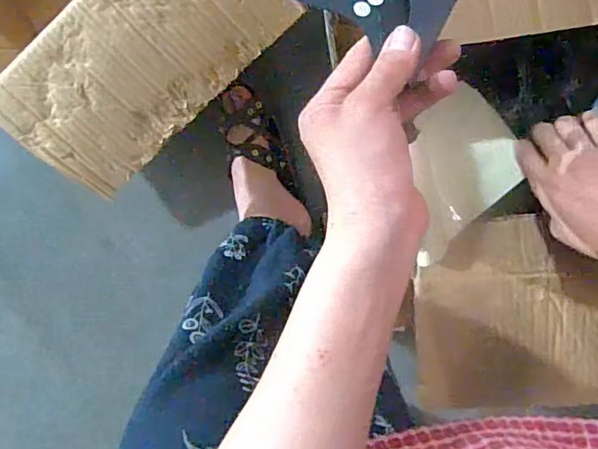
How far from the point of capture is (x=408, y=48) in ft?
0.972

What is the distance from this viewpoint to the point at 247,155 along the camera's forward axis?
2.309 ft

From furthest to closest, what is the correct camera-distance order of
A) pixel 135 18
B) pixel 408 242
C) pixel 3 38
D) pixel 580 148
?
pixel 3 38, pixel 135 18, pixel 580 148, pixel 408 242

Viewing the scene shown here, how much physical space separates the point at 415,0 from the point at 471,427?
0.276 meters

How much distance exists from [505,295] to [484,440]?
231 mm

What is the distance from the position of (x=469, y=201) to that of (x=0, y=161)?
72.8cm

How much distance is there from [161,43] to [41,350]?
63.8 centimetres

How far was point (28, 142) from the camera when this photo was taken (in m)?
0.541

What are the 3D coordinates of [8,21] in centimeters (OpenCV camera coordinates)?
(-40.6, -28.4, 69.7)

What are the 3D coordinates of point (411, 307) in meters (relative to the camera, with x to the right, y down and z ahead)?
(0.116, 0.082, 0.561)

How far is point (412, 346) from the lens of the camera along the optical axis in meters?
0.561

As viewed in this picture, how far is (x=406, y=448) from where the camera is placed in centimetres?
33.9

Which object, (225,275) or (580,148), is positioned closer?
(580,148)

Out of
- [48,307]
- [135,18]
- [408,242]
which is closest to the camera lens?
[408,242]

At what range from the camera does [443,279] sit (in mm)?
557

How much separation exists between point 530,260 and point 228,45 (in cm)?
38.1

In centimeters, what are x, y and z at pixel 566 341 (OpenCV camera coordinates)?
(26.9, 11.4, 55.4)

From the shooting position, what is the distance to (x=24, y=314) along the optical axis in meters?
0.909

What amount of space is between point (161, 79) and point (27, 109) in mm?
138

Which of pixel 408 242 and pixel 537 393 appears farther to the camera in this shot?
pixel 537 393

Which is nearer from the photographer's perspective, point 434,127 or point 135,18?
point 135,18

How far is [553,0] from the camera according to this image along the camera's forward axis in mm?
481

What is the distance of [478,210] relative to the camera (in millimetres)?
546
